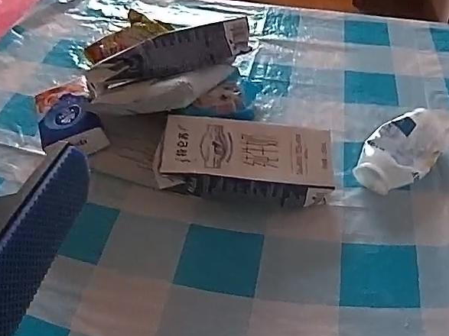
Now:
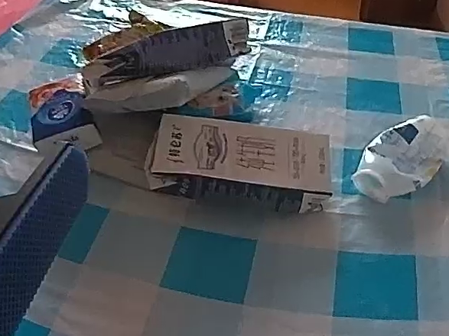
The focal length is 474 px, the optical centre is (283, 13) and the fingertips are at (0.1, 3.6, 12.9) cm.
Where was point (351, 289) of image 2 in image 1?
[356, 279]
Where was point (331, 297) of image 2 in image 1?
[337, 288]
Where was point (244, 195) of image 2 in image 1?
[250, 192]
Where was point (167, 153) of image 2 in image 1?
[175, 153]
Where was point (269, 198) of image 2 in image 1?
[274, 194]
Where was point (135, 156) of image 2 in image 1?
[142, 157]
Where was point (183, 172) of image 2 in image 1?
[191, 172]
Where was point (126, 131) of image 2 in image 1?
[133, 133]
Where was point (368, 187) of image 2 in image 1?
[369, 180]
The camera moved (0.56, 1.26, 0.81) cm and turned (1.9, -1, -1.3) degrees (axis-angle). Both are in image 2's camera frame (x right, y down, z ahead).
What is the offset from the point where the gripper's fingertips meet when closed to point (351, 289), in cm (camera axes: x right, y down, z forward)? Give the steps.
Same point in image 1: (356, 279)
Lens distortion: large, but it mostly cancels out here
Corrected for the turn = (356, 279) rotated by (-1.9, 1, 1.3) degrees = (360, 303)
Shift in y = 303 − 289 = 14 px
Pixels from centre = 303 − 13 = 290 px
Depth = (focal length × move down − pixels from centre × move ahead) ÷ shift = (474 × 1.26 − 290 × 0.81) ÷ 14 = (597.24 − 234.9) ÷ 14 = 362.34 ÷ 14 = 25.9 cm
Right of the camera ≈ 4.3 cm
Down from the camera ≈ 17.3 cm
From the fingertips = (right, down, depth) − fingertips = (4.3, 17.3, 25.9) − (0.1, 3.6, 12.9) = (4.2, 13.7, 13.0) cm
Would the fingertips close on that exact spot? no
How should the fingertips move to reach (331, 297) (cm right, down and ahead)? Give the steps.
Same point in image 1: (337, 288)
Lens distortion: large, but it mostly cancels out here
Corrected for the turn = (337, 288) rotated by (-1.9, 1, 1.3) degrees = (340, 311)
Shift in y = 311 − 297 = 14 px
Pixels from centre = 311 − 13 = 298 px
Depth = (focal length × move down − pixels from centre × move ahead) ÷ shift = (474 × 1.26 − 298 × 0.81) ÷ 14 = (597.24 − 241.38) ÷ 14 = 355.86 ÷ 14 = 25.4 cm
Right of the camera ≈ 3.0 cm
Down from the camera ≈ 17.6 cm
From the fingertips = (right, down, depth) − fingertips = (3.0, 17.6, 25.4) − (0.1, 3.6, 12.9) = (2.9, 14.0, 12.5) cm
Would the fingertips close on that exact spot? no
